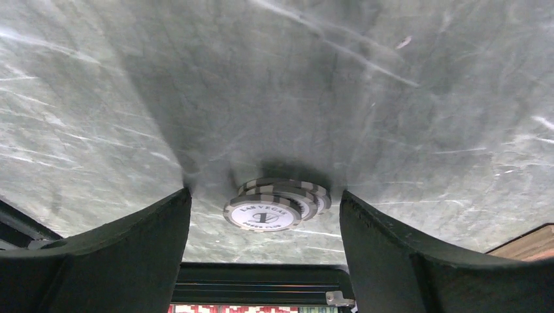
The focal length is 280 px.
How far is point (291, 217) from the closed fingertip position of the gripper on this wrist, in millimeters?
20

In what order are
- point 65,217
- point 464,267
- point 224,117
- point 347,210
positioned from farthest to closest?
1. point 65,217
2. point 347,210
3. point 224,117
4. point 464,267

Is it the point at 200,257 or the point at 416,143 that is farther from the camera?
the point at 200,257

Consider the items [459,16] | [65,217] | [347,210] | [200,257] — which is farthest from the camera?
[200,257]

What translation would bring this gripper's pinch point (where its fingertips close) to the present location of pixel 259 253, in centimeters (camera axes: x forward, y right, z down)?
(8.7, -0.8, 6.3)

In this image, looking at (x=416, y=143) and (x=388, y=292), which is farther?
(x=416, y=143)

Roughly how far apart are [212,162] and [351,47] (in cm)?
7.6

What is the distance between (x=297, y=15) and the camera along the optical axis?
0.072 meters

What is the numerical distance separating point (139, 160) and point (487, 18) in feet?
0.439

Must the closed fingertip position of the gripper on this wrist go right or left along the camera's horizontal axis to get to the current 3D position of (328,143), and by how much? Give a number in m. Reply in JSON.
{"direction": "right", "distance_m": 0.027}

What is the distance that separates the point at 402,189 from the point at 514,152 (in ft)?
0.158

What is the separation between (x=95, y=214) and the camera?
177mm

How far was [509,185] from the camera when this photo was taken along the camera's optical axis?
0.140 meters

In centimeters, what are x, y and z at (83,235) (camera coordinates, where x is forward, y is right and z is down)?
(7.9, -5.5, 2.2)

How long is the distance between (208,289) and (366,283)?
0.187m

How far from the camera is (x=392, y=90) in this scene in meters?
0.091

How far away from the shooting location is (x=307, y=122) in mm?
105

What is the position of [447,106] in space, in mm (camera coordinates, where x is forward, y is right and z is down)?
(97, 59, -18)

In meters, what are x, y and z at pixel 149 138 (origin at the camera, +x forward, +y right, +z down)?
(0.114, -0.051, -0.008)

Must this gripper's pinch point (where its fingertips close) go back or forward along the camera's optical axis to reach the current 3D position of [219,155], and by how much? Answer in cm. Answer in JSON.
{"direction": "back", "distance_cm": 2.6}

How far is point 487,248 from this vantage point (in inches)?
8.61

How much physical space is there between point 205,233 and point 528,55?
0.621 feet

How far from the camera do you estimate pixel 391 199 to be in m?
0.154

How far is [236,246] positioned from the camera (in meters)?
0.222

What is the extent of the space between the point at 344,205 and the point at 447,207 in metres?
0.073

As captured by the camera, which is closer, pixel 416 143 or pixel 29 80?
pixel 29 80

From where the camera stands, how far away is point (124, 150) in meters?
0.121
